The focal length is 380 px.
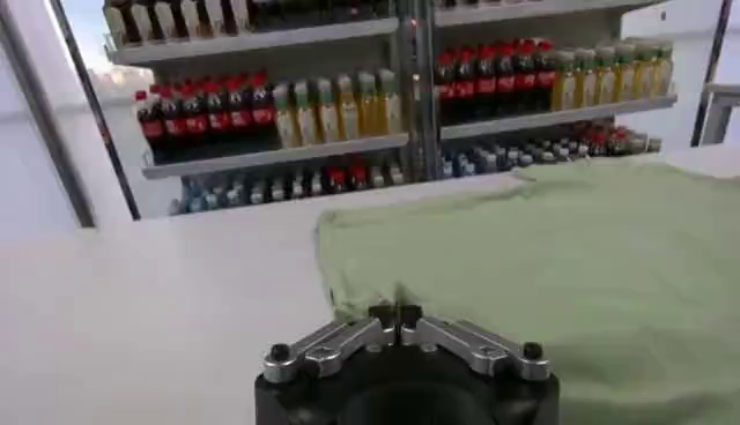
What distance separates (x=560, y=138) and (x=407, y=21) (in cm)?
83.9

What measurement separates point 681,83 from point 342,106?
197.7 centimetres

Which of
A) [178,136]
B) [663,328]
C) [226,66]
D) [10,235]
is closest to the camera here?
[663,328]

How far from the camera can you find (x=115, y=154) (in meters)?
1.147

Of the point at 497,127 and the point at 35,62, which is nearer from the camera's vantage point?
the point at 497,127

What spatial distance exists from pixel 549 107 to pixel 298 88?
89.0 centimetres

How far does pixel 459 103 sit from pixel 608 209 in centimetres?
93.7

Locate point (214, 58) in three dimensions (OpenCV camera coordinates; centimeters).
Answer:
(-58.6, -59.6, 142.0)

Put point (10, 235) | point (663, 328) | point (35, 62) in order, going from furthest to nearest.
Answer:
point (10, 235) > point (35, 62) > point (663, 328)

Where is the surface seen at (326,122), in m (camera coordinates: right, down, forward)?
(-0.149, -0.317, 1.282)

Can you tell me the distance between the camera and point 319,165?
1515 mm

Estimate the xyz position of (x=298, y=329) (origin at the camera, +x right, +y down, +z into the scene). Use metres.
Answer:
(-0.063, 0.098, 0.333)

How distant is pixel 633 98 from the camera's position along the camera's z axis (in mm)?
1372

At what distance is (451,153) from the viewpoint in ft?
5.092

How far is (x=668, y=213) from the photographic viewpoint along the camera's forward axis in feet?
1.479

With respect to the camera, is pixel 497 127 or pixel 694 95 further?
pixel 694 95

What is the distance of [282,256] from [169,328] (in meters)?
0.144

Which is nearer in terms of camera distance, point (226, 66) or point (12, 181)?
point (226, 66)

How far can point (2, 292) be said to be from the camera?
447mm

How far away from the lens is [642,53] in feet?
4.350

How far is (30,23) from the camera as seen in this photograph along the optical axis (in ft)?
5.232

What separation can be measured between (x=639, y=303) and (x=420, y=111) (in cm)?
98.7

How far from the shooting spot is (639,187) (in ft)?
1.728
